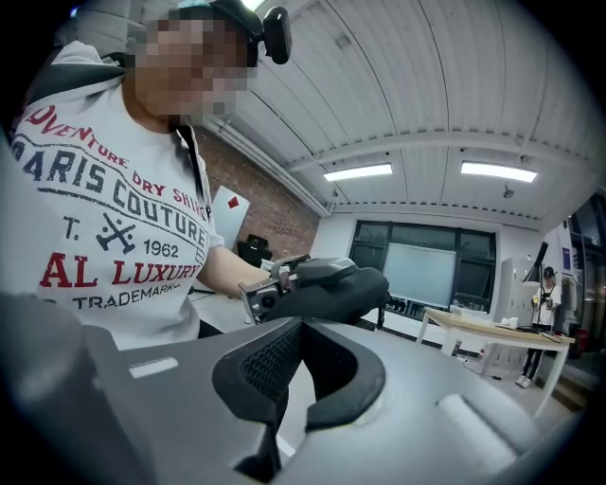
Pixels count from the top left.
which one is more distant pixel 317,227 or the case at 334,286 Pixel 317,227
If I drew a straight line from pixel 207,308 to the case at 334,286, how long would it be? Roughly 173 centimeters
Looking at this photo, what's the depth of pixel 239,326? Roughly 127 centimeters
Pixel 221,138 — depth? Roughly 198 centimeters
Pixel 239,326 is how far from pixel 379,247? Roughly 314 centimeters
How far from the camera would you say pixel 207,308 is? Roughly 131 centimeters
